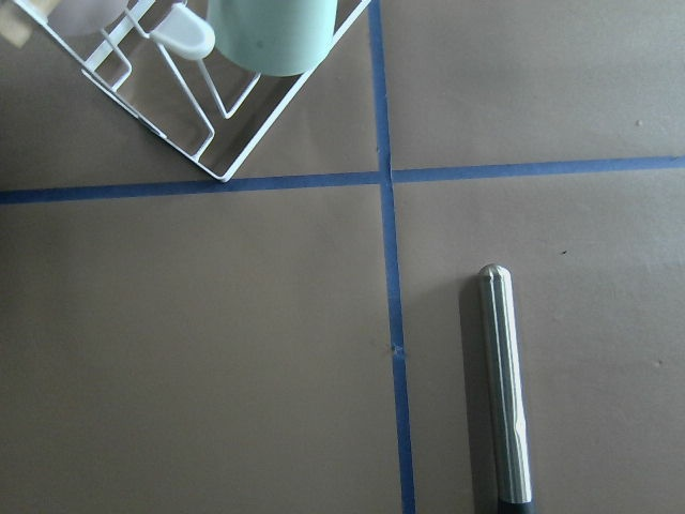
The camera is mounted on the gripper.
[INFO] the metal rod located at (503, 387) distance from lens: 37 centimetres.
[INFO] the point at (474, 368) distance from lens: 38 centimetres.
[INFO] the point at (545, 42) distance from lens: 39 centimetres.
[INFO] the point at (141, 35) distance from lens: 37 centimetres.
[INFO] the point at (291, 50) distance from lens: 28 centimetres.
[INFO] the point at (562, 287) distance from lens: 39 centimetres.
